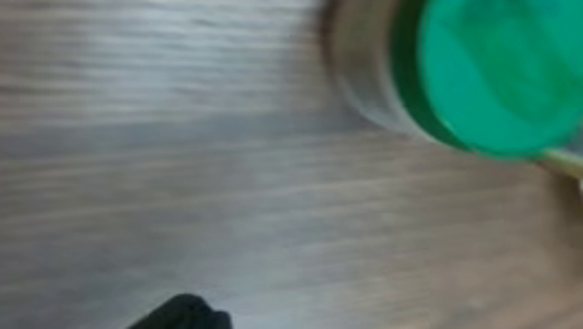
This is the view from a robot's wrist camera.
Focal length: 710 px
Query: Could you work out the distance between the point at (233, 91) and the point at (373, 316) in inches? Leave out the unit.
Result: 4.3
Query: Estimate how far from the lens the point at (373, 316) is. (Unit: inches) Leave out the unit.
Result: 11.7
Query: Which object lies further away from the lens, the point at (16, 25) or the point at (553, 108)?
Result: point at (16, 25)
